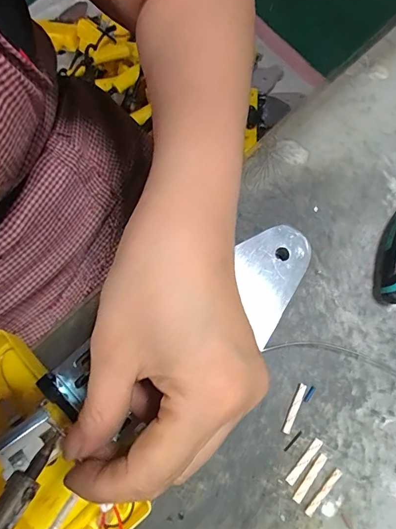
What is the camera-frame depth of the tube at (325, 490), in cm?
22.0
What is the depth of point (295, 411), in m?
0.226
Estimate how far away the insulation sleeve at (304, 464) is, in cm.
22.2
